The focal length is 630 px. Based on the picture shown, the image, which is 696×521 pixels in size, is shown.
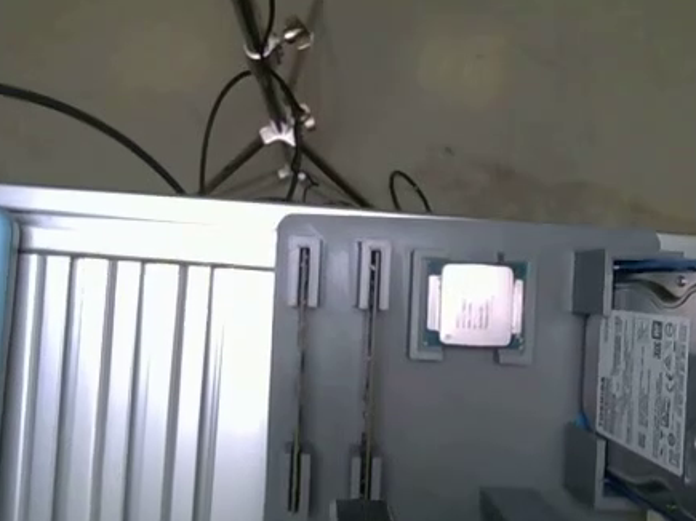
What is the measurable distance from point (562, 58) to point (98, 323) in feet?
3.711

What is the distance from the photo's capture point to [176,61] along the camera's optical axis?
119.7 cm

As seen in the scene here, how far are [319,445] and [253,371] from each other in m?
0.053

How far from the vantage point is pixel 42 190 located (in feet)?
1.116

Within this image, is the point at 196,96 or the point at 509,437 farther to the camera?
the point at 196,96

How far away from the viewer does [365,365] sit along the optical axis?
337mm

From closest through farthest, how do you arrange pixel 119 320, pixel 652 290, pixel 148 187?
1. pixel 652 290
2. pixel 119 320
3. pixel 148 187

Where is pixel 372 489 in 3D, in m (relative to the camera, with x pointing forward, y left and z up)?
(0.321, -0.012, -0.118)

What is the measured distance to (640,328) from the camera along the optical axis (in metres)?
0.284

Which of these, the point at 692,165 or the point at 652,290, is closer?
the point at 652,290

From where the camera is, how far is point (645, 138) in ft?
4.066

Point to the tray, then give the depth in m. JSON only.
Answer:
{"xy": [472, 437], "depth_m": 0.341}

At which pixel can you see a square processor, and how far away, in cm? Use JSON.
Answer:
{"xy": [472, 306], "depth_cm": 33.0}

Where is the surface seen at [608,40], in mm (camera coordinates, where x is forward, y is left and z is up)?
(1244, -497, 420)

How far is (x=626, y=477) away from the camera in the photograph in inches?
11.43

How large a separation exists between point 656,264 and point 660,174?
1062 millimetres

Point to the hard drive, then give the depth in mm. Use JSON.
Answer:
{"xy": [695, 403], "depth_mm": 242}

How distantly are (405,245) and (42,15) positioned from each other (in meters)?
1.149

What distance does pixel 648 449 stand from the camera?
272 millimetres

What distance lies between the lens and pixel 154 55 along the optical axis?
1.196 m

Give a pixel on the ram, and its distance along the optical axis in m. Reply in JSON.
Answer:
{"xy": [372, 373], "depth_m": 0.334}
